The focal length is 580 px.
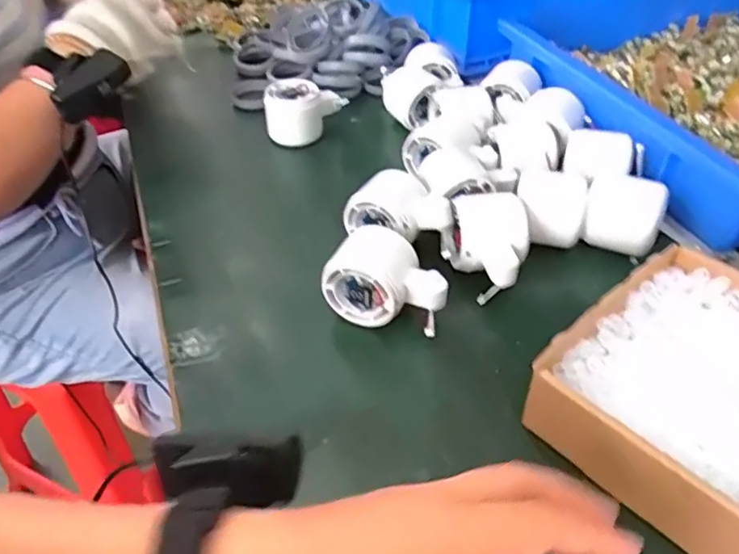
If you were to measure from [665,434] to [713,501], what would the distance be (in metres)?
0.050

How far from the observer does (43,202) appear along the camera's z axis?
63.9cm

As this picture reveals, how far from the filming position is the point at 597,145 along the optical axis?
51.4 cm

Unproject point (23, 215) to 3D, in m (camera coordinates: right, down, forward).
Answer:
(-0.390, -0.070, 0.632)

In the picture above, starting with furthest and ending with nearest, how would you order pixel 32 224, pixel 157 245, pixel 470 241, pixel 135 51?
1. pixel 32 224
2. pixel 135 51
3. pixel 157 245
4. pixel 470 241

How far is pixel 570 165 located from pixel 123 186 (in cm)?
56.9

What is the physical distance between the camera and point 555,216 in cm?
47.4

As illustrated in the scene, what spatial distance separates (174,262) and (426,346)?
8.93 inches

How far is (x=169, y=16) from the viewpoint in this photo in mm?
615

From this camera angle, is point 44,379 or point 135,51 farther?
point 44,379

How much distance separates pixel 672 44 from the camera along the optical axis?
0.716 metres

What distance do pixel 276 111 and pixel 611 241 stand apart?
1.157ft

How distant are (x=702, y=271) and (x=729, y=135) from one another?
24.4cm

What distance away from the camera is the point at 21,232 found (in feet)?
2.098

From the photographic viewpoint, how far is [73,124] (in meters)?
0.506

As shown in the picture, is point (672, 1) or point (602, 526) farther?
point (672, 1)

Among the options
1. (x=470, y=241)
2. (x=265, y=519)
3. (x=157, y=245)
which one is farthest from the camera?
(x=157, y=245)

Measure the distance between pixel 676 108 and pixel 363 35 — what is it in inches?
14.22

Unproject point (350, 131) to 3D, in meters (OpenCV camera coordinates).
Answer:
(-0.021, -0.163, 0.649)

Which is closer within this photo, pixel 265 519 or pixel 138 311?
pixel 265 519

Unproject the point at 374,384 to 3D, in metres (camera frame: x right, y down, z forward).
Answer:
(0.003, 0.084, 0.455)

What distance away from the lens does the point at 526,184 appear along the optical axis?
0.481 metres

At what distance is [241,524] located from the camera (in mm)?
234
